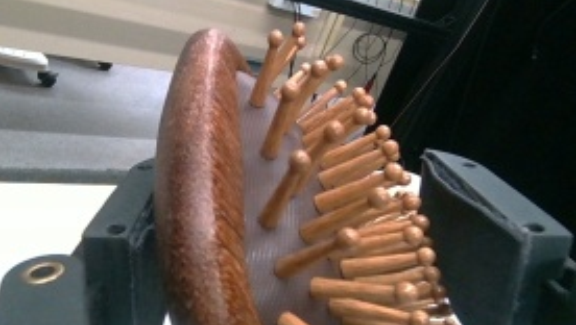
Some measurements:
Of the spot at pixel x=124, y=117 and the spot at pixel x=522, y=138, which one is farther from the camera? the spot at pixel x=124, y=117
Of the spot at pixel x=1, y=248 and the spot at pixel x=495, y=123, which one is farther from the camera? the spot at pixel x=495, y=123
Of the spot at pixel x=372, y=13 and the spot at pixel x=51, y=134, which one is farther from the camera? the spot at pixel x=51, y=134
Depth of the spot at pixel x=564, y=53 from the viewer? 1.28 m
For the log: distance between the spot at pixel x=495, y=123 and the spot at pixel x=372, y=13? 0.57 m
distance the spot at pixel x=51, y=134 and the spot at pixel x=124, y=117 0.30 m
